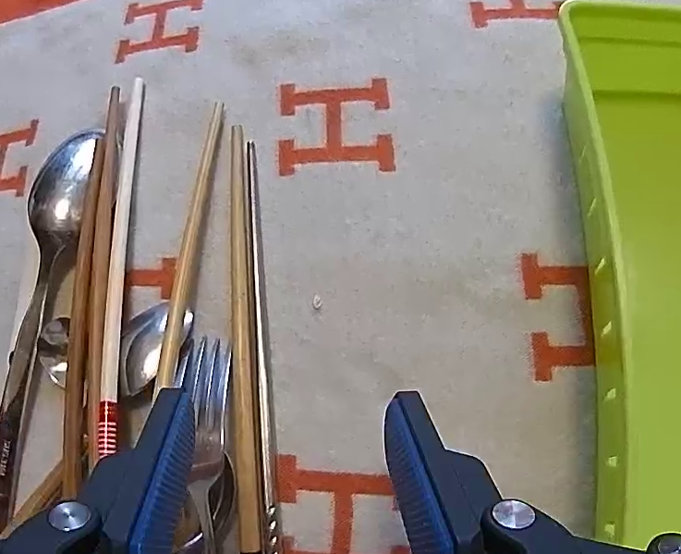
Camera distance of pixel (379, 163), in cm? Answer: 21.3 centimetres
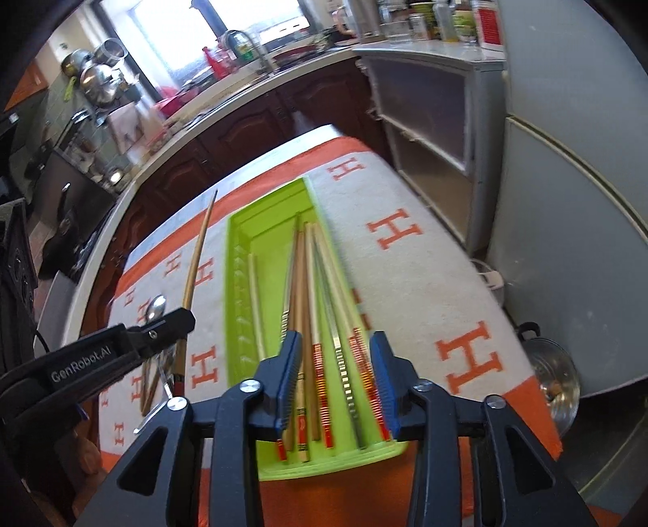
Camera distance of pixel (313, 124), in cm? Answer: 89.1 centimetres
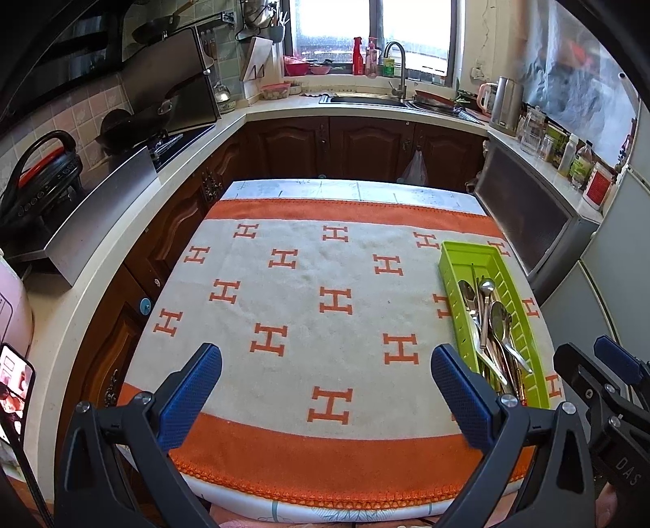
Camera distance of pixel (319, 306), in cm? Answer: 35.5 centimetres
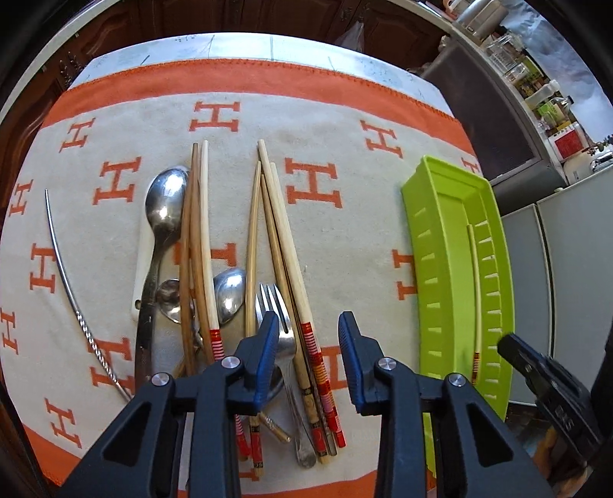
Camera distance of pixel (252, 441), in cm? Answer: 13.5 centimetres
